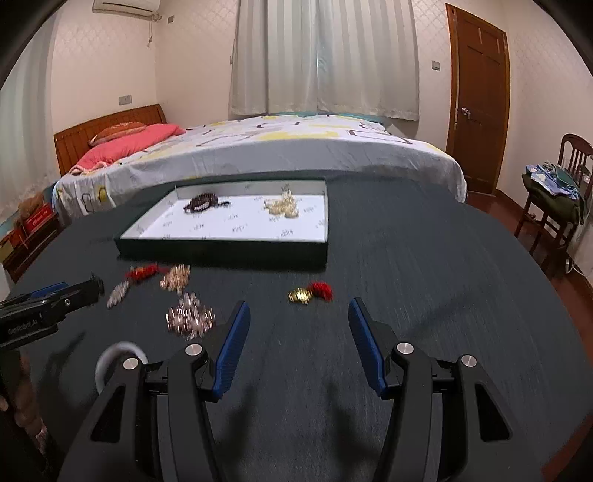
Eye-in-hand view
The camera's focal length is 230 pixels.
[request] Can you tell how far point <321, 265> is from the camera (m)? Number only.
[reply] 0.256
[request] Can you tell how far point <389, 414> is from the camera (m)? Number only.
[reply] 0.121
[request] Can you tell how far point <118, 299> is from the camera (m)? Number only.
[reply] 0.211
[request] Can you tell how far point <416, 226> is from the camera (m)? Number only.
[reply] 0.329
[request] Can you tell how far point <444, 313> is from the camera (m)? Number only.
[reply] 0.189
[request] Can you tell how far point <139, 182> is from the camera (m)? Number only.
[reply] 0.671
